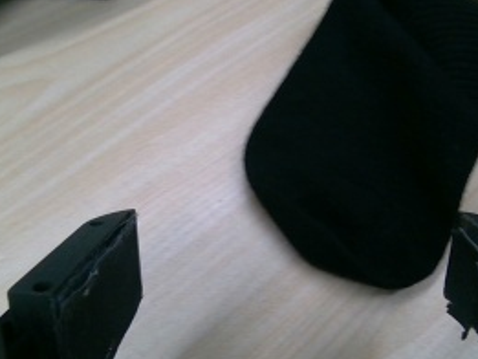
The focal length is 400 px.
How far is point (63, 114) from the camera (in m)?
0.166
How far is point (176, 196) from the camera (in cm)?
14.9
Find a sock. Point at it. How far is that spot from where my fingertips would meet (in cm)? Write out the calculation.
Where the fingertips would meet: at (292, 239), depth ≈ 11.4 cm
Sock: at (361, 151), depth ≈ 15.6 cm
Ahead = object depth - fingertip depth = 15.6 - 11.4 = 4.2 cm
Right of the fingertips ≈ 3.1 cm
Down from the fingertips ≈ -3.2 cm
Distance = √(ahead² + right² + down²) = √(4.2² + 3.1² + (-3.2)²) = 6.1 cm
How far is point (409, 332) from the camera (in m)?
0.128
